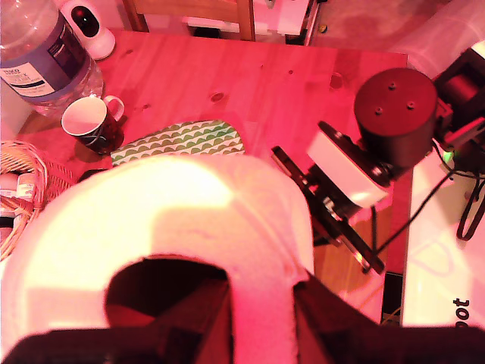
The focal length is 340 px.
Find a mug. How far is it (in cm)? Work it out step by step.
Location: (88, 120)
Edge pixels: (92, 95), (92, 150)
Size in the image = 150 - 95 = 55 px
Physical size ≈ 9.8 cm
Depth = focal length * physical size / size in the image = 340 * 9.8 / 55 = 60.6 cm
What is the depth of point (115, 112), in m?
0.655
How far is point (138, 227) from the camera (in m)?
0.087
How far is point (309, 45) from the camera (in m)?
1.518
